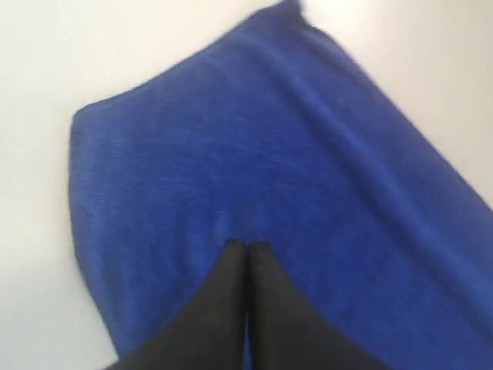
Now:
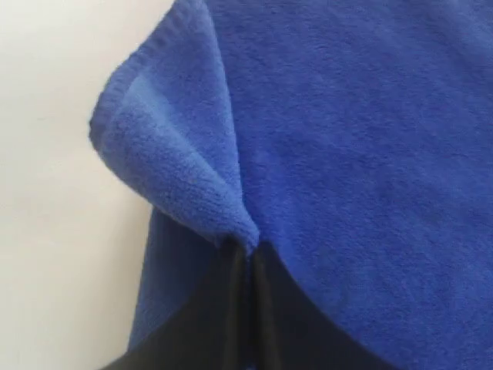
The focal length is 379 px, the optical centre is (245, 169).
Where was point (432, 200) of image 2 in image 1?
[290, 178]
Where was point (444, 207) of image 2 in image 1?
[295, 181]
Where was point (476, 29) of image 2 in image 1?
[318, 100]
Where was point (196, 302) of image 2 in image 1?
on the gripper
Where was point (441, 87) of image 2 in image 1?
[299, 127]
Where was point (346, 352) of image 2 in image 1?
on the gripper
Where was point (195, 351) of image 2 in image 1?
on the gripper
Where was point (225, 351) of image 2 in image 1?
on the gripper
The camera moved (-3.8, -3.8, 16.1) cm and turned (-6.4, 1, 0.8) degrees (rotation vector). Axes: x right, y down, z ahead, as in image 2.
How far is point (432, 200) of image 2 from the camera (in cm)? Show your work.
Match in image 1: (290, 178)
Lens distortion: small
With the camera's turn undone = (290, 178) rotated by (6.4, -1, -0.8) degrees = (283, 135)
Parallax in x = 283 − 432 = -149 px
Pixels from centre = 283 − 245 = 38 px
Depth = (focal length × move right − pixels from centre × move ahead) ÷ parallax = (379 × (-3.8) − 38 × 16.1) ÷ (-149) = (-1440.2 − 611.8) ÷ (-149) = -2052 ÷ (-149) = 13.8 cm
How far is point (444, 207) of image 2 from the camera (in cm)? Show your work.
Match in image 1: (295, 181)
Lens distortion: small
With the camera's turn undone = (295, 181) rotated by (6.4, -1, -0.8) degrees = (288, 138)
Parallax in x = 288 − 444 = -156 px
Pixels from centre = 288 − 245 = 43 px
Depth = (focal length × move right − pixels from centre × move ahead) ÷ parallax = (379 × (-3.8) − 43 × 16.1) ÷ (-156) = (-1440.2 − 692.3) ÷ (-156) = -2132.5 ÷ (-156) = 13.7 cm
